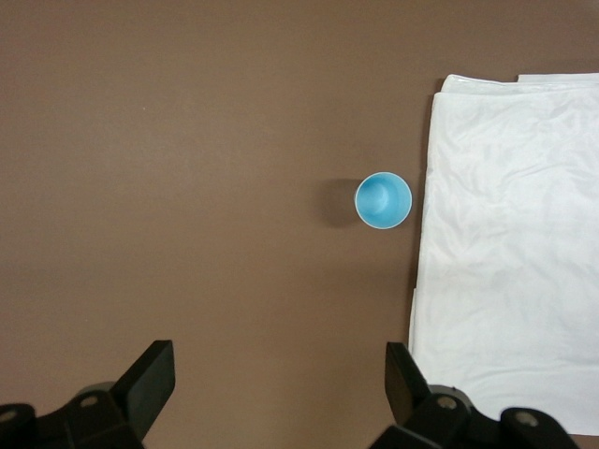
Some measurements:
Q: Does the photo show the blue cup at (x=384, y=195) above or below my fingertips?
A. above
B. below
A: A. above
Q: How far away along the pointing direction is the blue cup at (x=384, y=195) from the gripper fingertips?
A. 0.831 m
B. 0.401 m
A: B. 0.401 m
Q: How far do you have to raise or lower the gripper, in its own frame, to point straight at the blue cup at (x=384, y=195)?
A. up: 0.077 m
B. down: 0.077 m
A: A. up: 0.077 m
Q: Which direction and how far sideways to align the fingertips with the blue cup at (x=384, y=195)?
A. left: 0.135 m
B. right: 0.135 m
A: B. right: 0.135 m
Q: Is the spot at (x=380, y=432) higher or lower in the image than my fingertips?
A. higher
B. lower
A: B. lower
